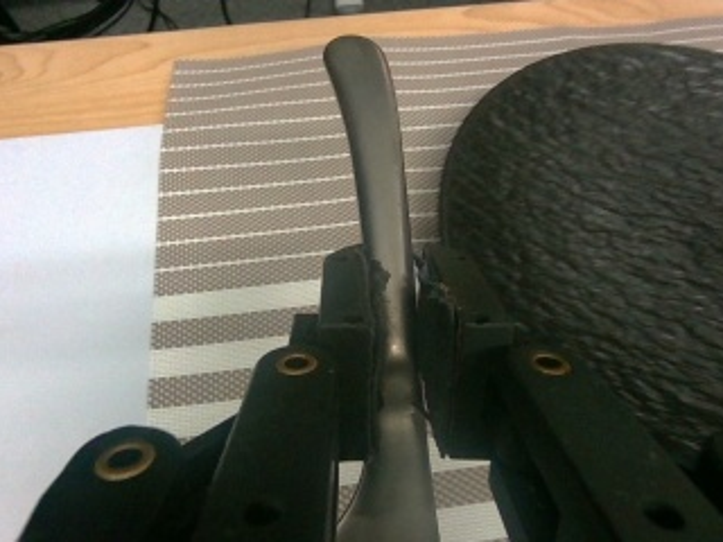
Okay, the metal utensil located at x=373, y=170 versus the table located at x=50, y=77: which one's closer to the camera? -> metal utensil
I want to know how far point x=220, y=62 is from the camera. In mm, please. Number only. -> 271
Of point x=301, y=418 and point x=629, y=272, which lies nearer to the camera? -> point x=301, y=418
